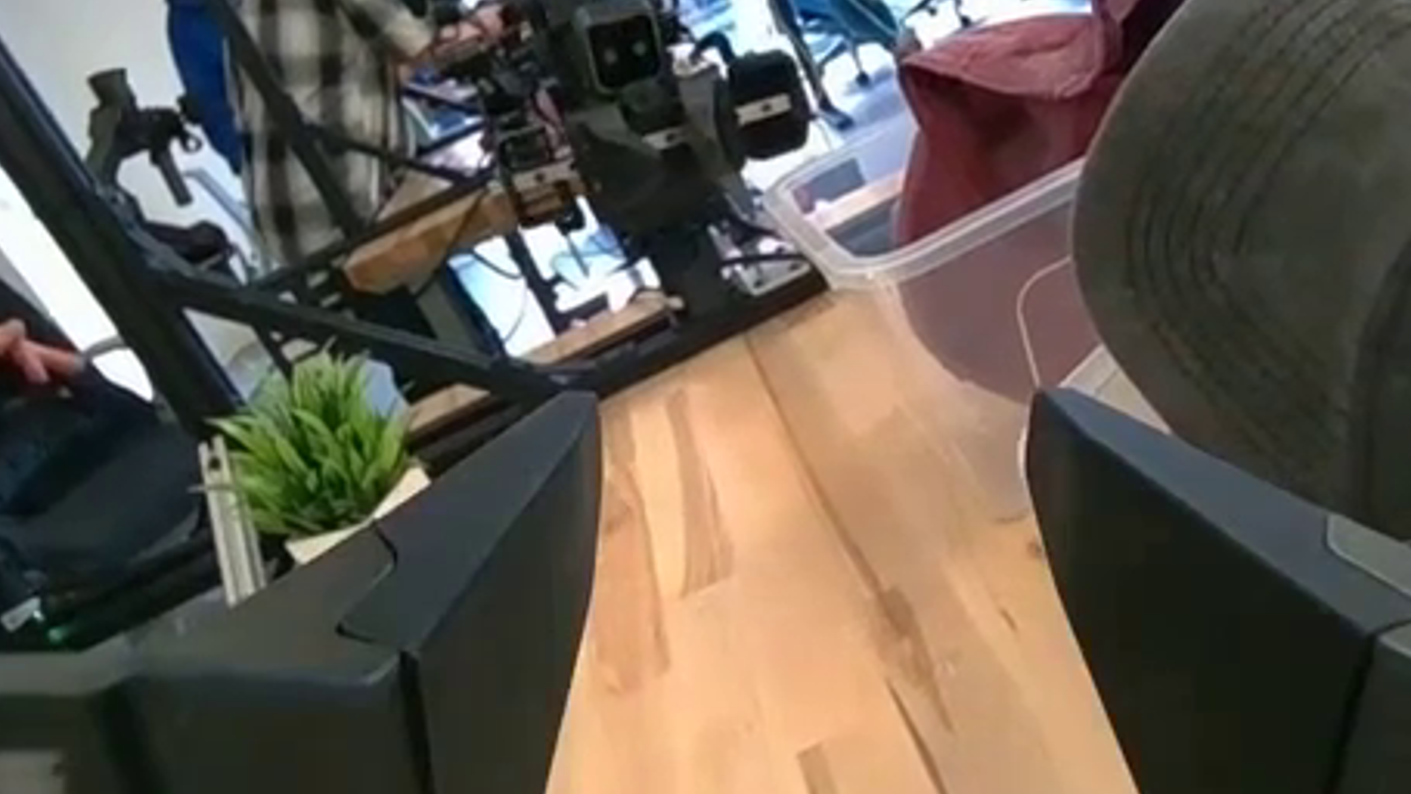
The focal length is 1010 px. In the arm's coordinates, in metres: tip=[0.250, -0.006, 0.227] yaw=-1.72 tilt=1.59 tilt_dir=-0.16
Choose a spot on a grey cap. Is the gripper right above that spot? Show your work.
Grey cap: at (1409, 237)
Spot straight below the gripper: below the picture
Offset right in the picture ≈ 0.117 m
Offset up in the picture ≈ 0.111 m
Picture right, in the arm's axes = (cos(yaw), sin(yaw)) = (cos(-1.72), sin(-1.72)) = (-0.149, -0.989)
Picture up, in the arm's axes = (-sin(yaw), cos(yaw)) = (0.989, -0.149)
Move = offset right × picture right + offset up × picture up = 0.117 × (-0.149, -0.989) + 0.111 × (0.989, -0.149) = (0.092, -0.132) m
Goal = tip + move = (0.250, -0.006) + (0.092, -0.132) = (0.342, -0.138) m
Distance to move = √(0.092² + (-0.132)²) = 0.161 m
Lined up (within 0.02 m)? 0.161 ≥ 0.02, so no
